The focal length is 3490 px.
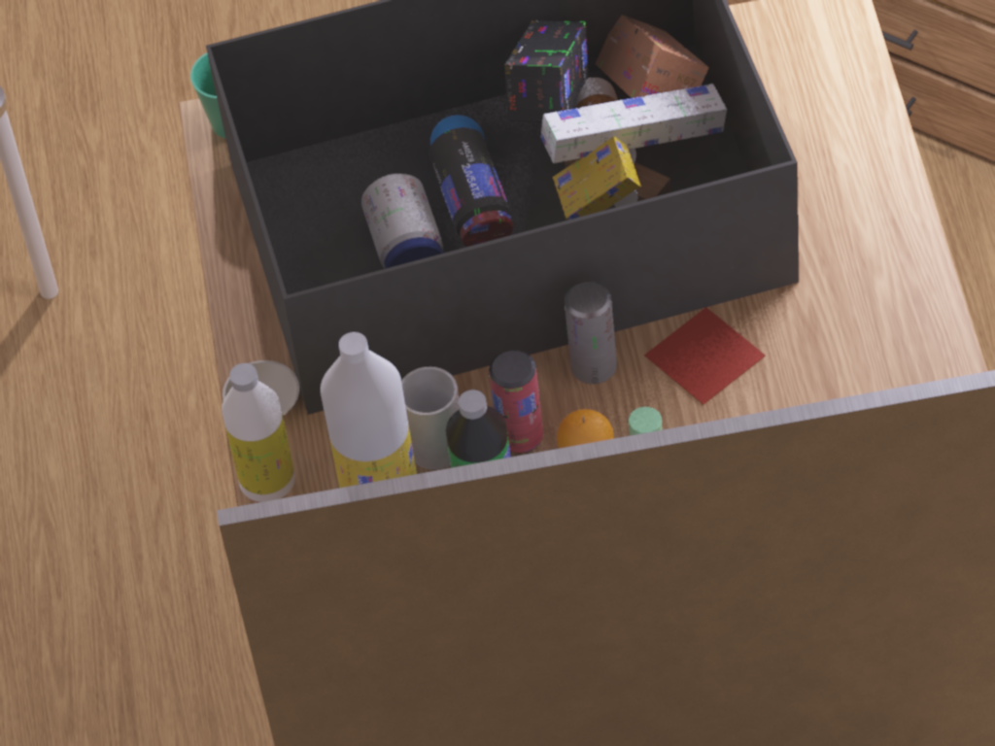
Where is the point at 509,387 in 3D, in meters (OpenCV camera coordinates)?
(0.014, 0.016, 3.888)

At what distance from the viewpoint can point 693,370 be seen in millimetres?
4041

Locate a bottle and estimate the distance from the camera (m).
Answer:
(257,436), 3.878 m

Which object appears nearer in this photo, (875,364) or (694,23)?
(875,364)

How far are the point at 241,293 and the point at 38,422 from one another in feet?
3.819

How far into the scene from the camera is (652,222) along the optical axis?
3946mm

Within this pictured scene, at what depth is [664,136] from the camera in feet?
13.410

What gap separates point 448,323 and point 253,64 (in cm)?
42.2

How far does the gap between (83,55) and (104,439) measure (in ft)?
2.554

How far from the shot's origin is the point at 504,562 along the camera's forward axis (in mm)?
3848

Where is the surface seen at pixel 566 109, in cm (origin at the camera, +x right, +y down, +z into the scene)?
(8.1, -31.2, 411.9)

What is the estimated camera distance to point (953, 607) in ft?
13.374

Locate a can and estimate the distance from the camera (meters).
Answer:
(591, 332), 3.959 meters

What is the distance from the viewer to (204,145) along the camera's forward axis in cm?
430.8

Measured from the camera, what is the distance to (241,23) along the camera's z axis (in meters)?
5.701

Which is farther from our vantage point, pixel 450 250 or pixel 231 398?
pixel 450 250

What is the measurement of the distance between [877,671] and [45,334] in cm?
170.2

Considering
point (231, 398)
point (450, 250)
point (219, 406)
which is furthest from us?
point (219, 406)

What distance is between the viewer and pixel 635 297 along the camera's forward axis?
159.29 inches
